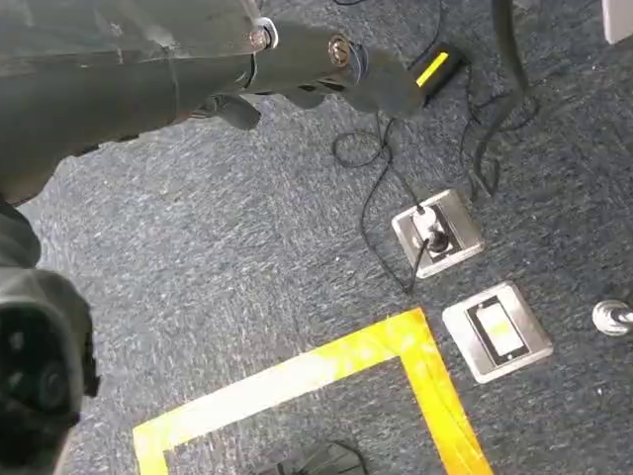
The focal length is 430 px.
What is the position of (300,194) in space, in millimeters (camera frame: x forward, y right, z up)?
(777, -30, 79)

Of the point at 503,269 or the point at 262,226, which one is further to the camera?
the point at 262,226

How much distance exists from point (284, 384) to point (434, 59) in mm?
604

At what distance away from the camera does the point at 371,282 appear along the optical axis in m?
0.689

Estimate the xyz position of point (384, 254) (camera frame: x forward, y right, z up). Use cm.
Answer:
(69.3, 11.1, -2.8)

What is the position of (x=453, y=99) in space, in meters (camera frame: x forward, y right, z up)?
(0.714, 0.232, 0.234)

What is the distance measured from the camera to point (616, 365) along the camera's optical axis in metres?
0.544

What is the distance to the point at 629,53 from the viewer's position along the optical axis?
630 mm

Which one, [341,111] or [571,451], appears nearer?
[571,451]

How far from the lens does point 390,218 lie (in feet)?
2.311

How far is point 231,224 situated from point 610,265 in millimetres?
621

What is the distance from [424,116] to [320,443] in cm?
56.4

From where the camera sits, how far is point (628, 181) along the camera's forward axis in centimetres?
59.1

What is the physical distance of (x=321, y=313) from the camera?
0.708m

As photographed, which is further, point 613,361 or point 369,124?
point 369,124

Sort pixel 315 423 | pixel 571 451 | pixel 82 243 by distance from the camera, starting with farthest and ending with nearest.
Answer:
pixel 82 243
pixel 315 423
pixel 571 451

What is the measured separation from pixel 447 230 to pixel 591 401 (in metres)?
0.299

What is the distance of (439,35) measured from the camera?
751mm

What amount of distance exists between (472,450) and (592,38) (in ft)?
2.138

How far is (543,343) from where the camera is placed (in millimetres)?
580

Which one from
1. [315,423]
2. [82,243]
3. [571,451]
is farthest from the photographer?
[82,243]

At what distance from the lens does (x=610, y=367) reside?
546mm

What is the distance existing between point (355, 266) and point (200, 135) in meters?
0.455
